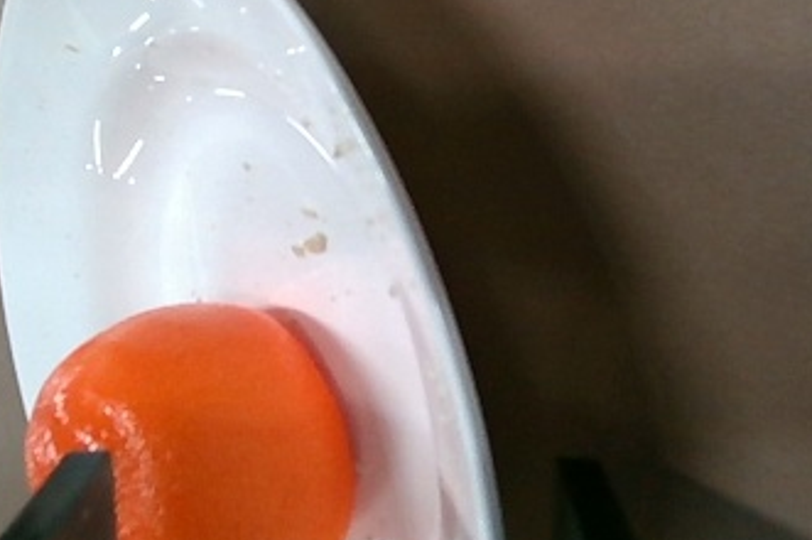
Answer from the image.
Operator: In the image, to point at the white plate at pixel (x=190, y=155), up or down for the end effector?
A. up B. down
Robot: A. up
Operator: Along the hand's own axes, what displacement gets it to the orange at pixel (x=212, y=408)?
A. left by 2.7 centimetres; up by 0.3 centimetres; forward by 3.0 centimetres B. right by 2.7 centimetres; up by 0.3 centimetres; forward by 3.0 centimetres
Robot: A. left by 2.7 centimetres; up by 0.3 centimetres; forward by 3.0 centimetres
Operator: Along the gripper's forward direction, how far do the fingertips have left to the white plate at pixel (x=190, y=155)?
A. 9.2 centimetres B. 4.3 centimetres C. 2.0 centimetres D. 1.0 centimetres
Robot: A. 9.2 centimetres
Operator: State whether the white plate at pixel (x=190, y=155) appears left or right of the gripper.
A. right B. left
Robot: B. left
